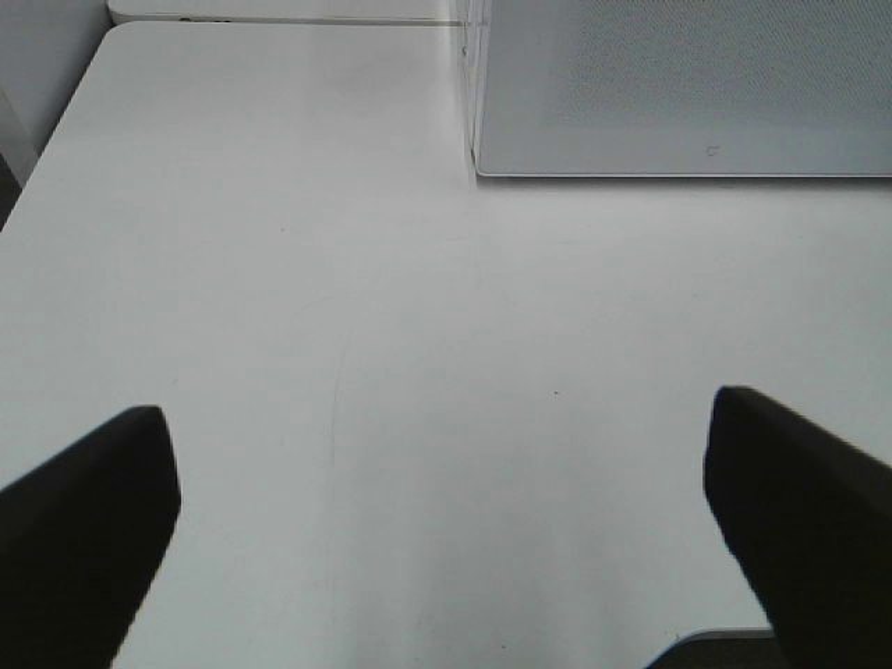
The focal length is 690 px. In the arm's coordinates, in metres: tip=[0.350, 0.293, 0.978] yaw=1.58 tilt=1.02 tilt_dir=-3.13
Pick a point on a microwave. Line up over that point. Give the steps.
Microwave: pixel (583, 87)
Where the gripper would land: below the picture
Error right in the picture: about 0.102 m
Error up in the picture: about 0.376 m
Picture right, in the arm's axes = (cos(yaw), sin(yaw)) = (cos(1.58), sin(1.58)) = (-0.009, 1.000)
Picture up, in the arm's axes = (-sin(yaw), cos(yaw)) = (-1.000, -0.009)
Move = error right * picture right + error up * picture up = 0.102 * (-0.009, 1.000) + 0.376 * (-1.000, -0.009) = (-0.377, 0.099) m
New position = tip + move = (0.350, 0.293) + (-0.377, 0.099) = (-0.027, 0.392) m
Length of the move = sqrt((-0.377)^2 + 0.099^2) = 0.390 m
Lined up to begin with (within 0.02 m)? 0.390 >= 0.02, so no
